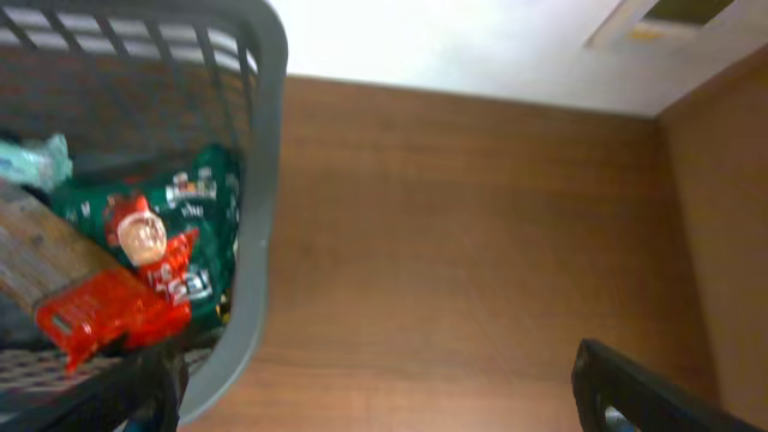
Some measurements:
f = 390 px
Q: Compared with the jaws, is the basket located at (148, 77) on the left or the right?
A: left
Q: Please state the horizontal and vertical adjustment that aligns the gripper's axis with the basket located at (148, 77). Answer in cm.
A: left 22.0 centimetres / up 3.8 centimetres
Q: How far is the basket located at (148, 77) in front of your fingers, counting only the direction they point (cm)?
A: 30.9 centimetres
